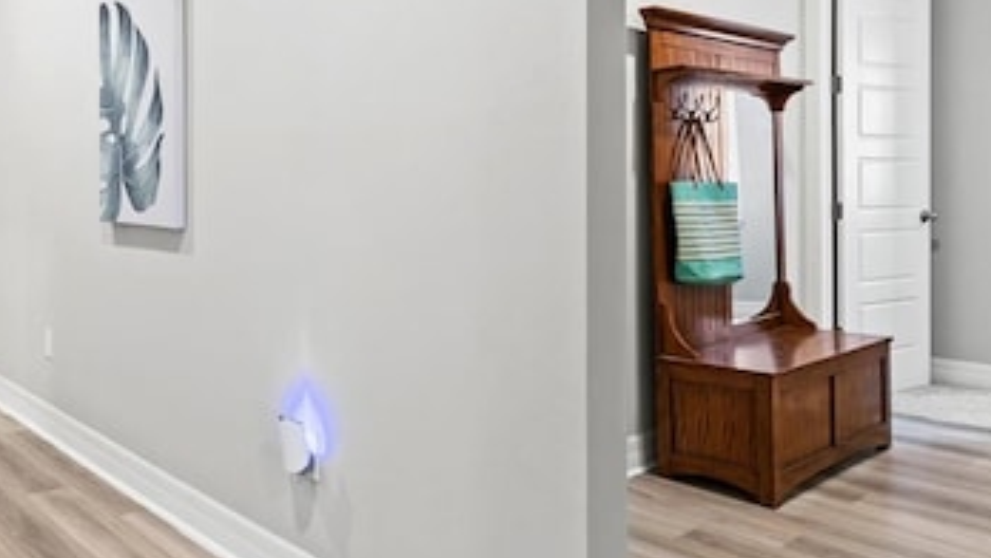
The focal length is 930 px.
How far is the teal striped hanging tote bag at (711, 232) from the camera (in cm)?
343.2
